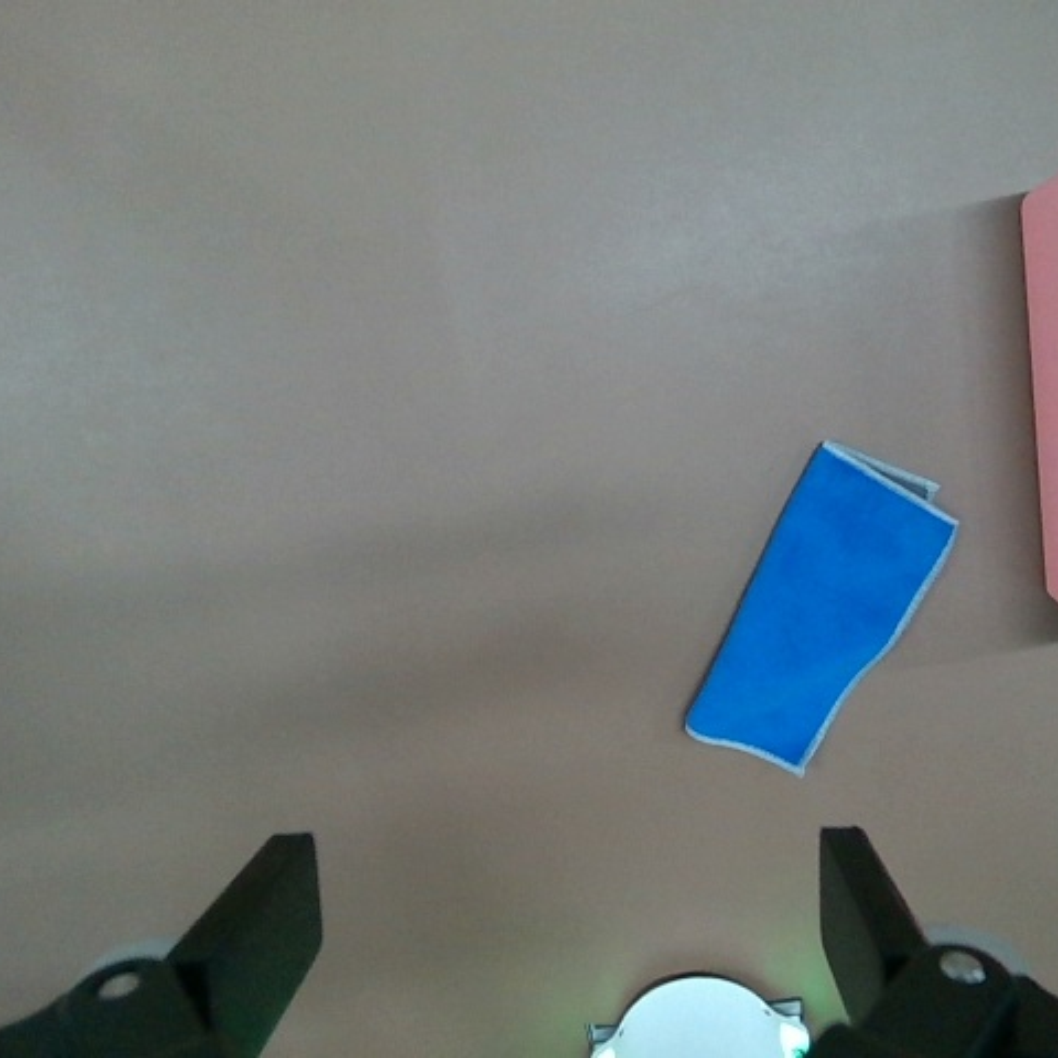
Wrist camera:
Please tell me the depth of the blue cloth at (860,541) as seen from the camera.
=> ~0.638 m.
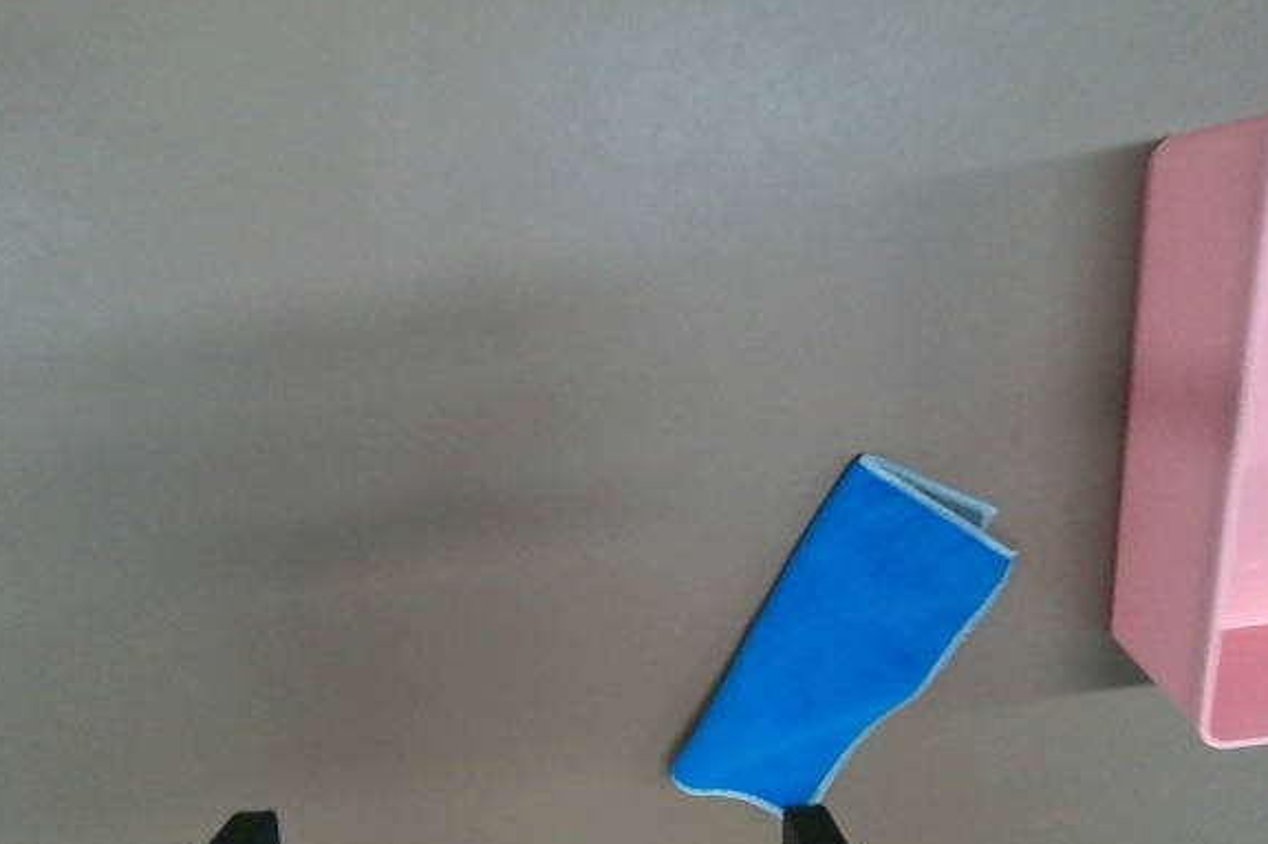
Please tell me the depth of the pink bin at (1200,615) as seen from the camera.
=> ~0.438 m.
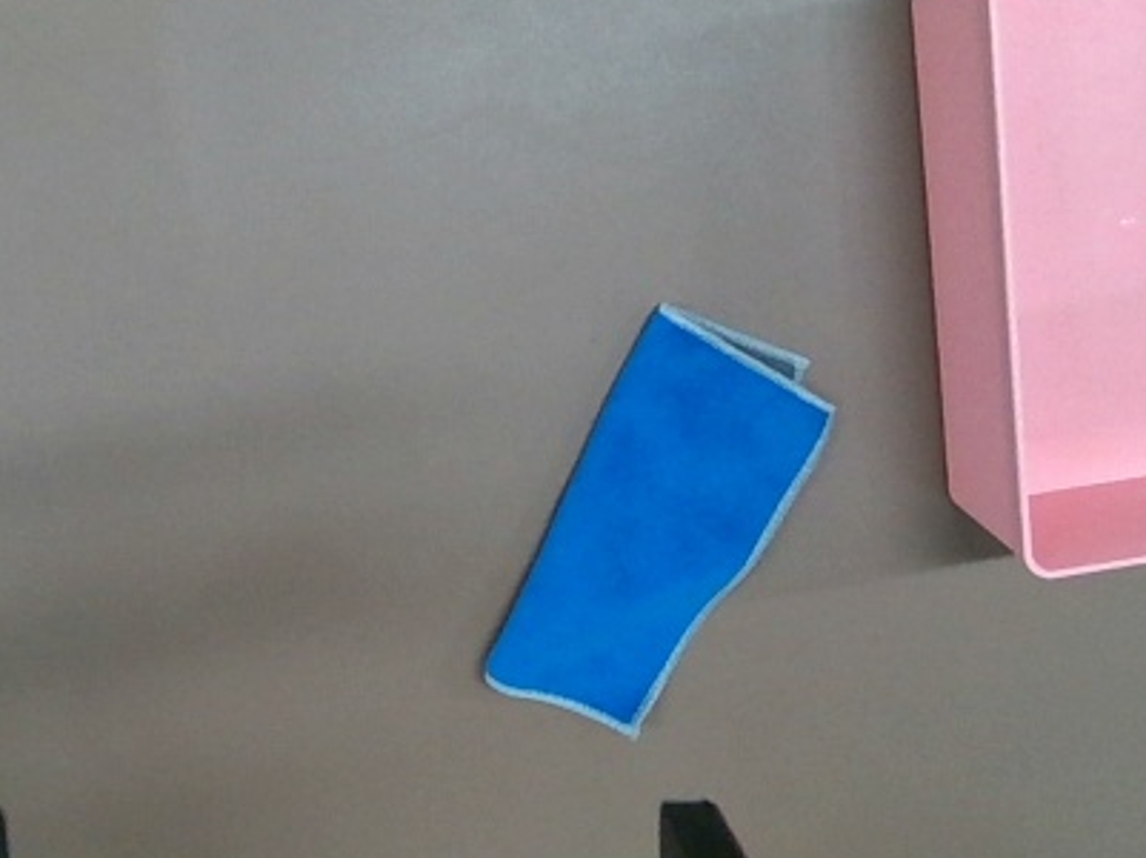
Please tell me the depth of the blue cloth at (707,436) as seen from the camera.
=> ~0.642 m.
